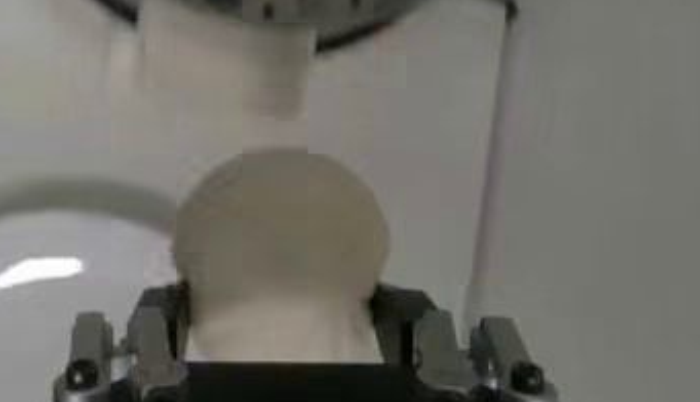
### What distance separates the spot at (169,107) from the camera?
48.7 centimetres

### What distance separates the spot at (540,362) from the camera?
60.4 centimetres

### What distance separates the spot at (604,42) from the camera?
64.2 centimetres

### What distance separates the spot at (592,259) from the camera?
62.7 centimetres

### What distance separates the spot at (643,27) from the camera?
66.0 centimetres

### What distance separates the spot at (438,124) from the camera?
57.3 centimetres

